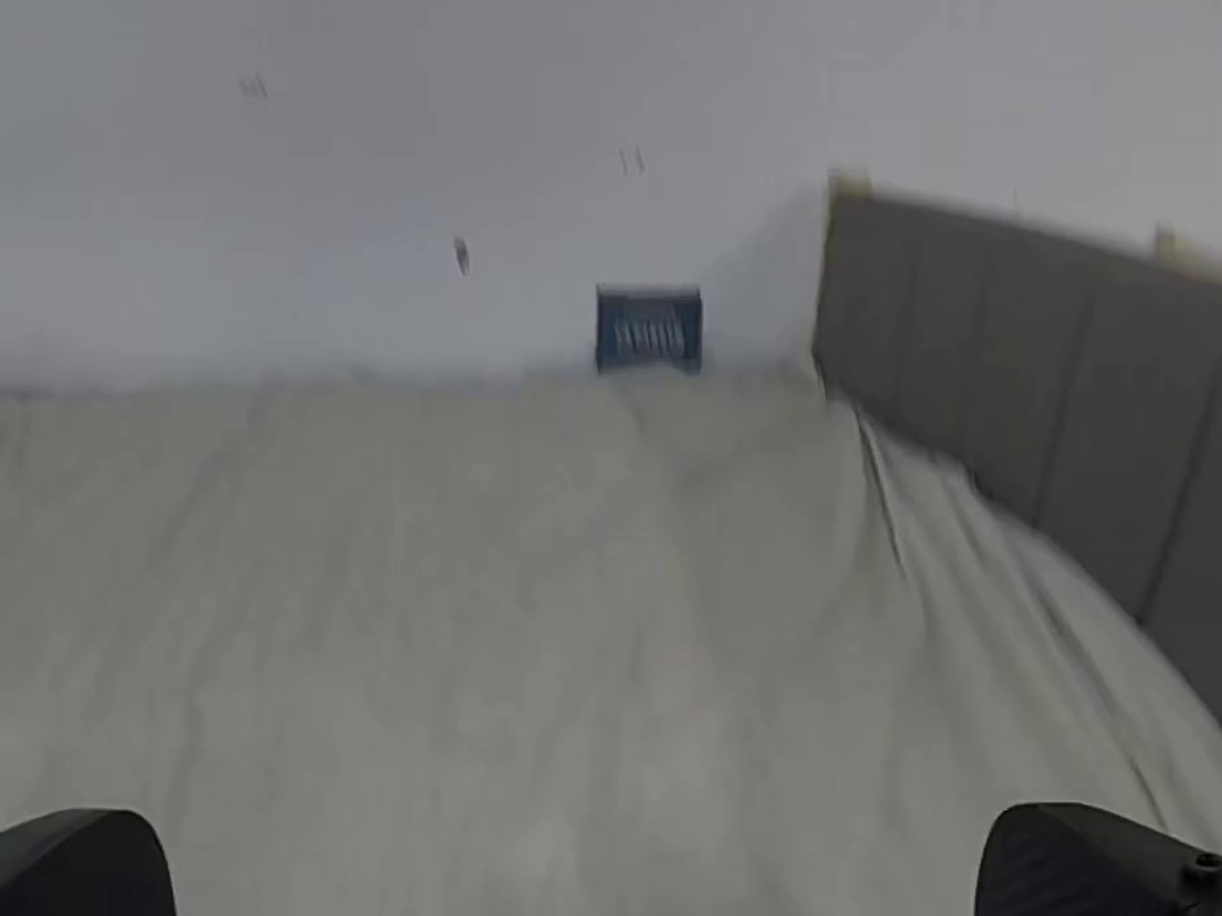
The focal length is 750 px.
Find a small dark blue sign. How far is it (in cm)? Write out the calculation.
Pixel: (642, 327)
Opposite edges: (597, 329), (701, 331)
Apparent span = √((701 - 597)² + (331 - 329)²) = 104 px
True span ≈ 17.6 cm
Distance = focal length · true span / apparent span = 750 · 17.6 / 104 = 126.9 cm
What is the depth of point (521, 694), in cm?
48.3
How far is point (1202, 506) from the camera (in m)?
0.40
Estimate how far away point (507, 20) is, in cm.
102.4
